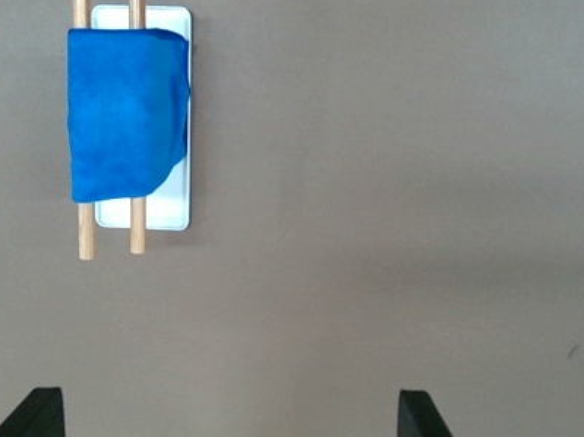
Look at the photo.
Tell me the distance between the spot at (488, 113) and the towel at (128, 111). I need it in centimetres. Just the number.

37.7

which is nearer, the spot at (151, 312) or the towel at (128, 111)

towel at (128, 111)

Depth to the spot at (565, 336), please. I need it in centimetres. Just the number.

66.6

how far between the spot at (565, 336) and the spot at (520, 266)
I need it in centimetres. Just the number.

10.2

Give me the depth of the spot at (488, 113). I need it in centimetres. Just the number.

61.8

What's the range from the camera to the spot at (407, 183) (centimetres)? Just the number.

63.3

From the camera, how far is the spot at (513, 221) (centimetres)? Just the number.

64.1

